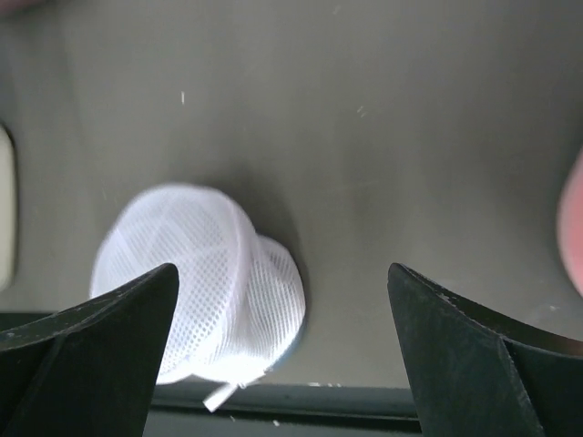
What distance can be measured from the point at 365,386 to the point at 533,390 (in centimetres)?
28.6

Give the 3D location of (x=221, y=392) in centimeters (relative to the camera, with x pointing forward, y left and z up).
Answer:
(35.1, 6.9, -16.9)

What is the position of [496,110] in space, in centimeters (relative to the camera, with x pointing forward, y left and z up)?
(25.6, -14.8, 8.0)

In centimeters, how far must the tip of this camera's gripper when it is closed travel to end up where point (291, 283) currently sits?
17.4

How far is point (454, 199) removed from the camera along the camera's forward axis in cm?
27.4

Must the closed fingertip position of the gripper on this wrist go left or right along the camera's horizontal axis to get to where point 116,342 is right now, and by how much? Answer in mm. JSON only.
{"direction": "left", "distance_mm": 43}

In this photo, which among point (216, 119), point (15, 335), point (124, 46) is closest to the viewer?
point (15, 335)

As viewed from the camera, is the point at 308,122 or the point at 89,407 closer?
the point at 89,407

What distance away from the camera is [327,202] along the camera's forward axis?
31.4cm

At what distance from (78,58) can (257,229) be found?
0.30 m

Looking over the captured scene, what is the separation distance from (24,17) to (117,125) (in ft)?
0.65

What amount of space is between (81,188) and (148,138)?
4.82 inches

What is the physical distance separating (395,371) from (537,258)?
146 millimetres

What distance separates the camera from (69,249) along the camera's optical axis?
45.2 cm

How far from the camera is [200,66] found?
0.35 meters

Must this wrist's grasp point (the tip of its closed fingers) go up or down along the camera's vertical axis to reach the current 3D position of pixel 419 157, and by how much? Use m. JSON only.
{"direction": "up", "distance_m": 0.070}

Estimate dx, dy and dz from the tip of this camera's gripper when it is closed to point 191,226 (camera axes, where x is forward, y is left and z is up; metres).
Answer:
(0.126, 0.073, 0.017)

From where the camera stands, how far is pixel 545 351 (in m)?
0.06

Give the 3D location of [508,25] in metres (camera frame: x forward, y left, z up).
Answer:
(0.247, -0.152, 0.137)

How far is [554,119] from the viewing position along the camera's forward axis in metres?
0.24

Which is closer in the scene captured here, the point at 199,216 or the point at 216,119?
the point at 199,216

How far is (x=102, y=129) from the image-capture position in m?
0.41

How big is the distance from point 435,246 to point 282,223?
134mm

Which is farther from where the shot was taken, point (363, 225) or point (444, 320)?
point (363, 225)

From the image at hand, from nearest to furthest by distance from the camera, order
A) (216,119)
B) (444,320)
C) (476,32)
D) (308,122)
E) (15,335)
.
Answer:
(15,335)
(444,320)
(476,32)
(308,122)
(216,119)

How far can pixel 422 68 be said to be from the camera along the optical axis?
10.68 inches

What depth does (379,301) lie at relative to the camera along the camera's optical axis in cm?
30.7
